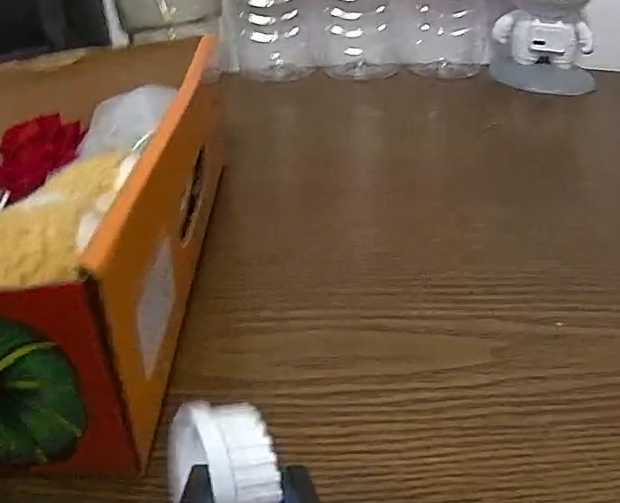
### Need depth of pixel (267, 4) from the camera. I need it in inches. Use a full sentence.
Pixel (267, 4) lies at roughly 18.3 inches from the camera.

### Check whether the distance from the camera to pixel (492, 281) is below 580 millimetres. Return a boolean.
True

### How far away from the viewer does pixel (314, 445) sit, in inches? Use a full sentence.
The distance from the camera to pixel (314, 445) is 7.4 inches.

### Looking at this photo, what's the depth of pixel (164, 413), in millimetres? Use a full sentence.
In camera coordinates, pixel (164, 413) has a depth of 200 millimetres.

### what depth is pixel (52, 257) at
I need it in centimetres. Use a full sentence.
The z-distance from the camera to pixel (52, 257) is 18.1 centimetres.

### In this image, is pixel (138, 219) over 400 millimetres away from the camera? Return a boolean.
False

